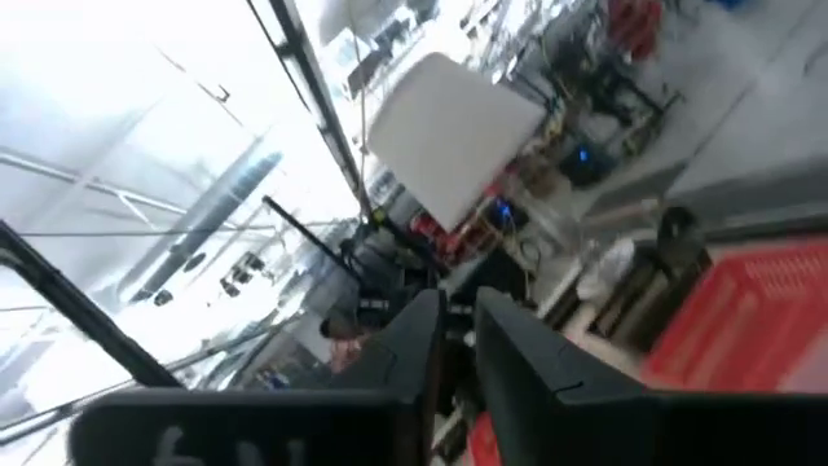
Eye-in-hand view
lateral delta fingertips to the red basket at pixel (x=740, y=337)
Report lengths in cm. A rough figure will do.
31 centimeters right

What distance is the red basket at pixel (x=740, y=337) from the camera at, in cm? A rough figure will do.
41 centimeters

